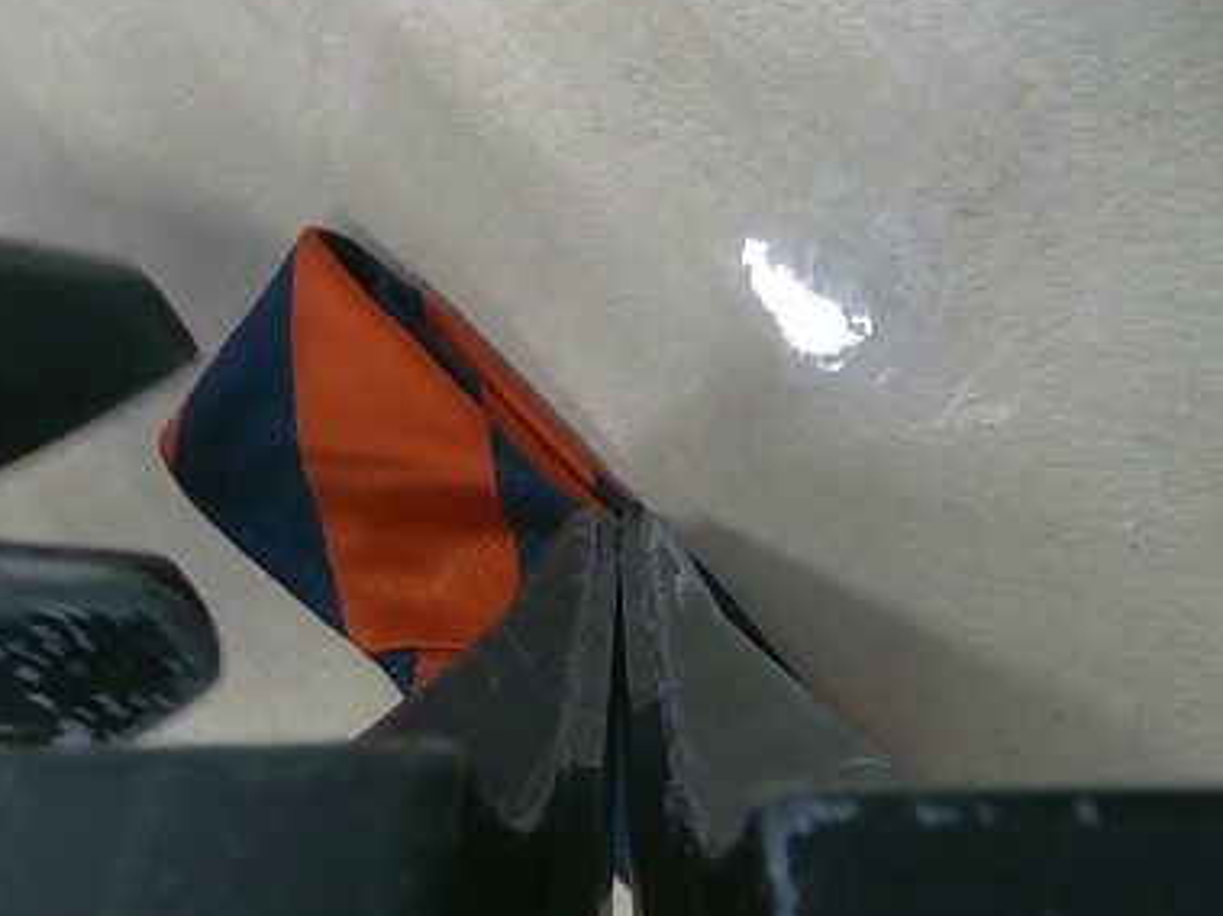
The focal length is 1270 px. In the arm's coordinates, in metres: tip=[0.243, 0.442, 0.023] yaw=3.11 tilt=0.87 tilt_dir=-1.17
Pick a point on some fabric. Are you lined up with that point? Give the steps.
Fabric: pixel (353, 440)
Where the gripper would land if lowered vertically: (655, 524)
Error right in the picture ≈ -0.031 m
Error up in the picture ≈ 0.011 m
Picture right, in the arm's axes = (cos(yaw), sin(yaw)) = (cos(3.11), sin(3.11)) = (-1.000, 0.032)
Picture up, in the arm's axes = (-sin(yaw), cos(yaw)) = (-0.032, -1.000)
Move = error right × picture right + error up × picture up = -0.031 × (-1.000, 0.032) + 0.011 × (-0.032, -1.000) = (0.031, -0.012) m
New position = tip + move = (0.243, 0.442) + (0.031, -0.012) = (0.274, 0.430) m
Length of the move = √(0.031² + (-0.012)²) = 0.033 m
Lined up (within 0.02 m)? 0.033 ≥ 0.02, so no
